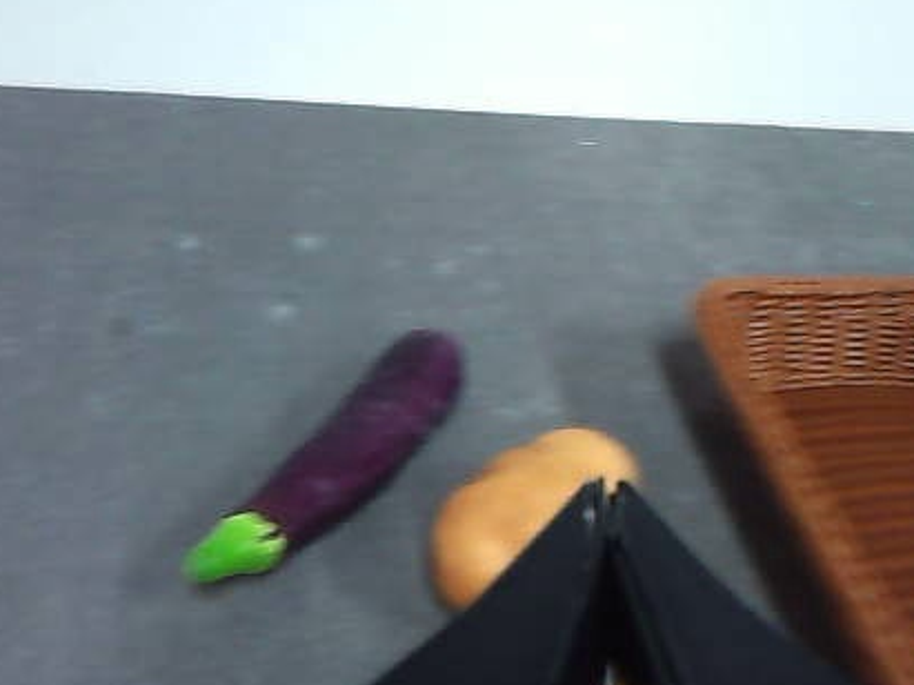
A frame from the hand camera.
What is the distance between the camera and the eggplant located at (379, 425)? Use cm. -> The camera is 43.7cm from the eggplant located at (379, 425).
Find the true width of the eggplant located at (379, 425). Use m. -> Probably around 0.034m.
